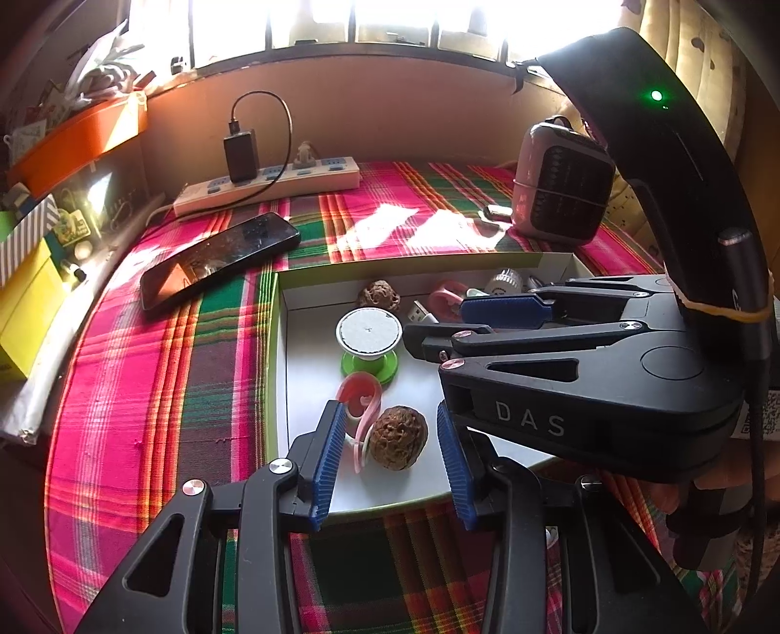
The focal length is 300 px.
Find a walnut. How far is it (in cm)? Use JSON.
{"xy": [399, 434], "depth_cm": 12.1}
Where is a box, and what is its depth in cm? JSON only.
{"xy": [310, 298], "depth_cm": 19.9}
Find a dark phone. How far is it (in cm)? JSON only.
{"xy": [250, 243], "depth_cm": 24.5}
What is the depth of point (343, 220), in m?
0.290
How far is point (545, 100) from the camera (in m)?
0.399
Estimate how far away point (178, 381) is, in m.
0.162
